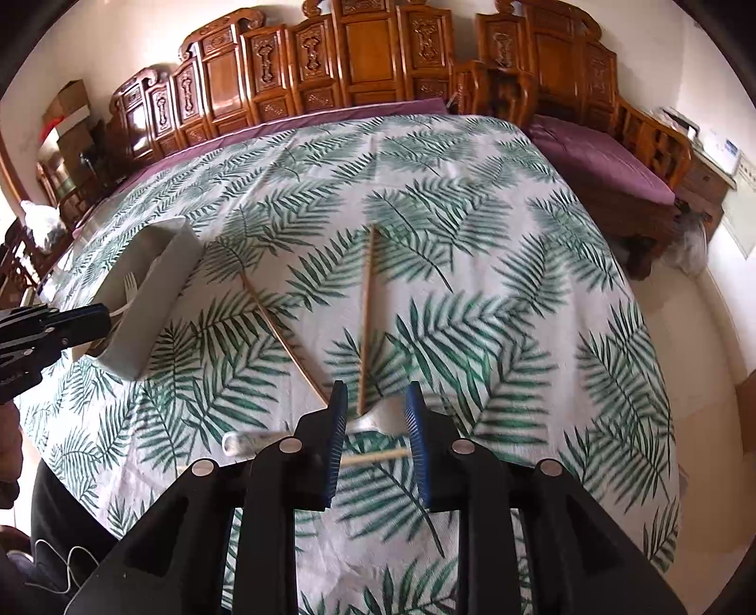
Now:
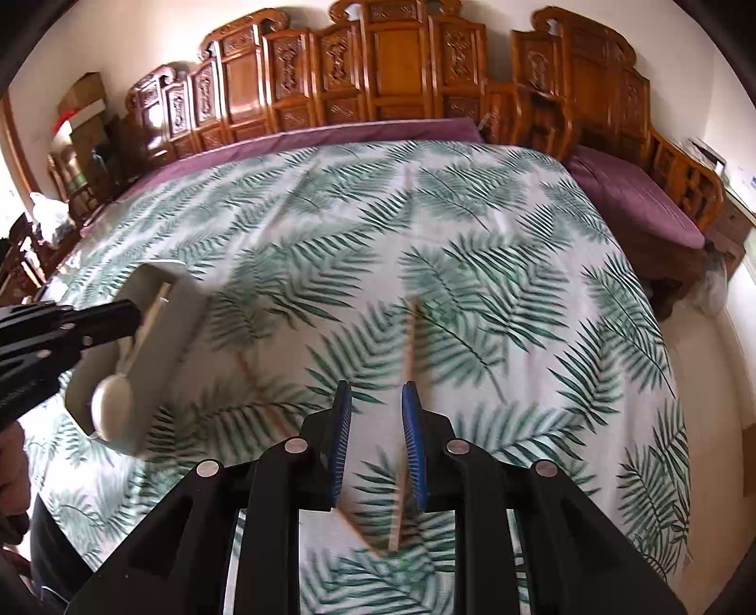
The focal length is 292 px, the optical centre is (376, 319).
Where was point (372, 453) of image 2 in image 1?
[339, 334]
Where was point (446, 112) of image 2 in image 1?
[416, 94]
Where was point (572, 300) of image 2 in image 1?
[515, 221]
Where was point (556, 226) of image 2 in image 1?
[504, 171]
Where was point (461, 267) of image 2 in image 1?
[414, 201]
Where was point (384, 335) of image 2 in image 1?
[349, 251]
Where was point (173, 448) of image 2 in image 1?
[172, 362]
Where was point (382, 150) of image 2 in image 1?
[352, 126]
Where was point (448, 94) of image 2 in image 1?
[418, 77]
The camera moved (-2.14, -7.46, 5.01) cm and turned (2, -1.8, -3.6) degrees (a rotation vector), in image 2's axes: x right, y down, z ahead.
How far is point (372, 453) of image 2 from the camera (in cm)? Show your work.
Match in image 1: (339, 334)
Lens distortion: too large to triangulate
Depth by eye ≈ 18.8 cm
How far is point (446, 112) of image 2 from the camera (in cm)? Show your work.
Match in image 1: (416, 94)
Lens distortion: too large to triangulate
Depth by eye ≈ 90.9 cm
